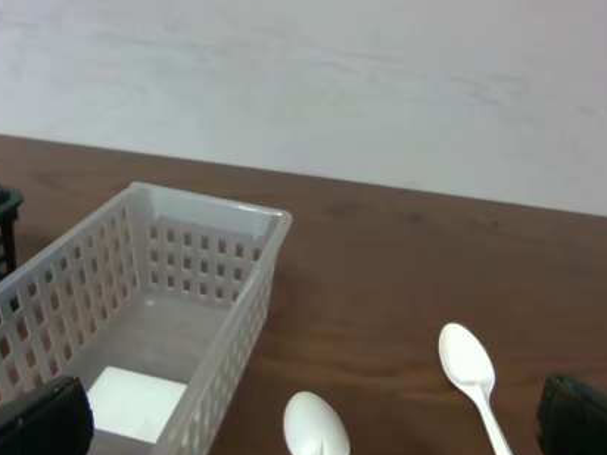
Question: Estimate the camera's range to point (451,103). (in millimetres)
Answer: 563 mm

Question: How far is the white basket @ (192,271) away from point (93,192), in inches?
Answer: 8.9 in

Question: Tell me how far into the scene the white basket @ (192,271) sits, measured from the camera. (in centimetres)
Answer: 36.1 cm

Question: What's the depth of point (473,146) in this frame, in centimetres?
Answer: 58.6 cm

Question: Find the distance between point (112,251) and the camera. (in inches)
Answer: 12.9 in

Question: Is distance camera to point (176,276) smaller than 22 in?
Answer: yes

